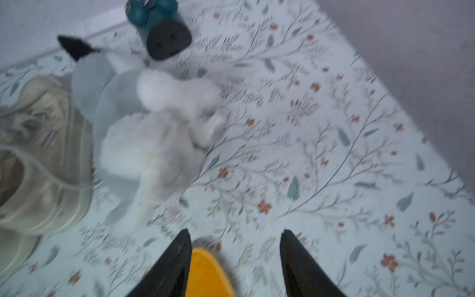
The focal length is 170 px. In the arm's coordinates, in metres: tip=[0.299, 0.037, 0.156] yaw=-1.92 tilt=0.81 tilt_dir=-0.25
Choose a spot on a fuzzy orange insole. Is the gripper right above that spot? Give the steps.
Fuzzy orange insole: at (208, 282)
Going straight down, the gripper lands at: (247, 222)
Error right in the image ≈ -0.049 m
Error up in the image ≈ -0.064 m
Image right, in the arm's axes = (cos(yaw), sin(yaw)) = (cos(-1.92), sin(-1.92)) = (-0.342, -0.940)
Image up, in the arm's axes = (-sin(yaw), cos(yaw)) = (0.940, -0.342)
Move = error right × image right + error up × image up = -0.049 × (-0.342, -0.940) + (-0.064) × (0.940, -0.342) = (-0.043, 0.068) m
Goal = tip + move = (0.299, 0.037) + (-0.043, 0.068) = (0.256, 0.105) m
Length of the move = √((-0.043)² + 0.068²) = 0.080 m
Lined up (within 0.02 m)? 0.080 ≥ 0.02, so no
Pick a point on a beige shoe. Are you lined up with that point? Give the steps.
Beige shoe: at (45, 145)
Going straight down, the gripper lands at: (247, 222)
Error right in the image ≈ -0.289 m
Error up in the image ≈ 0.096 m
Image right, in the arm's axes = (cos(yaw), sin(yaw)) = (cos(-1.92), sin(-1.92)) = (-0.342, -0.940)
Image up, in the arm's axes = (-sin(yaw), cos(yaw)) = (0.940, -0.342)
Move = error right × image right + error up × image up = -0.289 × (-0.342, -0.940) + 0.096 × (0.940, -0.342) = (0.189, 0.239) m
Goal = tip + move = (0.299, 0.037) + (0.189, 0.239) = (0.488, 0.276) m
Length of the move = √(0.189² + 0.239²) = 0.305 m
Lined up (within 0.02 m)? 0.305 ≥ 0.02, so no
